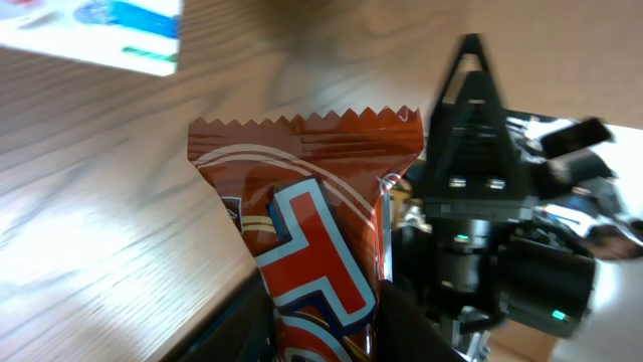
**Question:** In this photo, does pixel [230, 179] lie less than 35 mm from the point the shot was taken from?
**Answer:** No.

**Question:** In this photo, does pixel [509, 148] lie less than 80 mm from the point the shot was taken from?
**Answer:** No.

**Question:** In this photo, does pixel [104, 326] lie less than 500 mm from the point the shot was taken from?
**Answer:** Yes.

**Question:** In this photo, does pixel [190, 200] lie less than 200 mm from the point the shot was taken from?
**Answer:** No.

**Question:** In this photo, does pixel [246, 51] lie less than 500 mm from the point the shot was taken from?
**Answer:** Yes.

**Question:** In this photo, does pixel [43, 161] lie less than 100 mm from the point the shot was taken from?
**Answer:** No.

**Question:** Judging from the image, how far is pixel [230, 179] from pixel [104, 326]? I need it in mm.
**Answer:** Approx. 253 mm.

